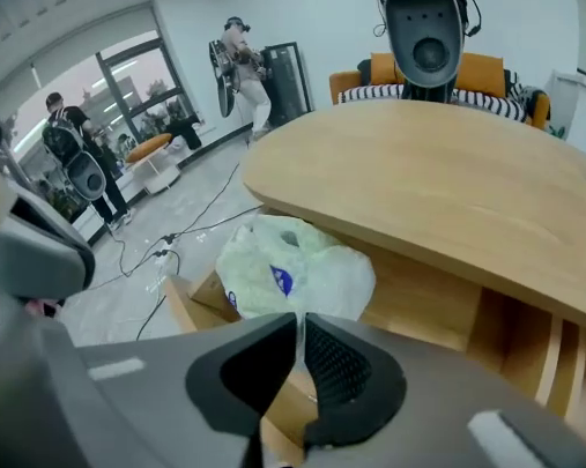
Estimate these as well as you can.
Operator: Find the distance between the surface at (229, 101) and the camera. (Unit: m) Leave out the unit.
Robot: 1.58
Operator: For my depth test, please say which of the surface at (365, 81) and the surface at (289, 83) is the farther object.
Robot: surface at (289, 83)
Operator: 3 m: is the surface at (153, 197) farther than that from the camera?
Robot: No.
Operator: How far does the camera sit from the surface at (298, 95) (m)? Leave out the unit.
Robot: 1.91
